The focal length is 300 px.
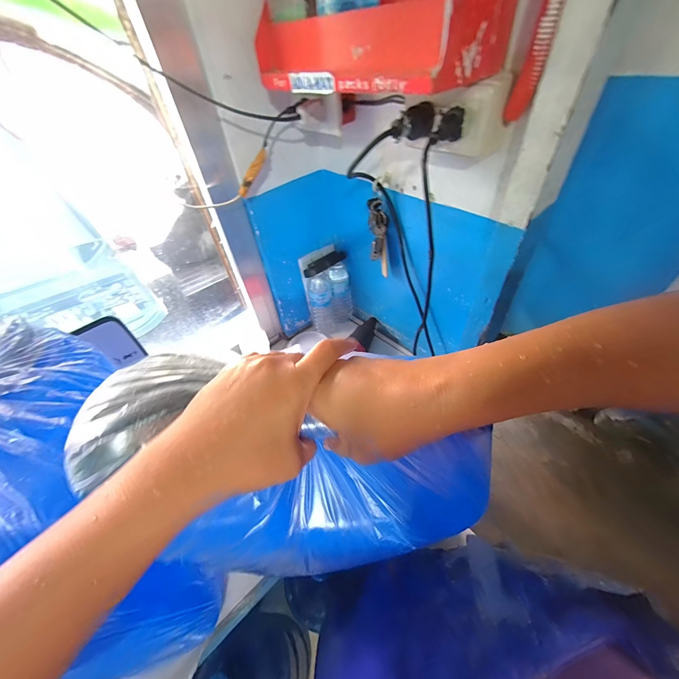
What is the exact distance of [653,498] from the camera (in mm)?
1166

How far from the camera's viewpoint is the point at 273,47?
0.426 meters

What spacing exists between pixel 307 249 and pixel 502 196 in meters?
0.441

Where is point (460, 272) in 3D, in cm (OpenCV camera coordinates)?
(21.2, -11.7, 52.7)

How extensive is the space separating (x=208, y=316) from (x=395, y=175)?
0.478 m

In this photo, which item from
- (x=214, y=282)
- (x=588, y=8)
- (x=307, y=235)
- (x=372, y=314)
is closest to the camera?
(x=588, y=8)

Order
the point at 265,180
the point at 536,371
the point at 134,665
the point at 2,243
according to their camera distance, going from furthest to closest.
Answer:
the point at 265,180 > the point at 2,243 > the point at 134,665 > the point at 536,371

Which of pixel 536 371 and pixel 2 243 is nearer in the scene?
pixel 536 371

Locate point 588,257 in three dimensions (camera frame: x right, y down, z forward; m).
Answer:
(1.235, -0.408, 1.491)

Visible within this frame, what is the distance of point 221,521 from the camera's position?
0.709 ft

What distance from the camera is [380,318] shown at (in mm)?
804

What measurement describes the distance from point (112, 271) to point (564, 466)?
176.5 centimetres

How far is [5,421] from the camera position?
255mm

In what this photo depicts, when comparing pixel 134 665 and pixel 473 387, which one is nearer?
pixel 473 387

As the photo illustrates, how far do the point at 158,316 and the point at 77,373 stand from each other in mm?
282

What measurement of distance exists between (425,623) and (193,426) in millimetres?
229

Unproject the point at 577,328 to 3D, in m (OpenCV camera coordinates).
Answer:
(0.138, -0.006, 0.175)

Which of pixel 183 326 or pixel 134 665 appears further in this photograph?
pixel 183 326

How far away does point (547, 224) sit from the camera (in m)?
1.524

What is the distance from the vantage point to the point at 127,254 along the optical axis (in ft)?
1.657

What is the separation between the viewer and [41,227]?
42.5 cm

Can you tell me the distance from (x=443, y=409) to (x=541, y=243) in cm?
184.0

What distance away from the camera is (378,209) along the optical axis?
0.569 meters
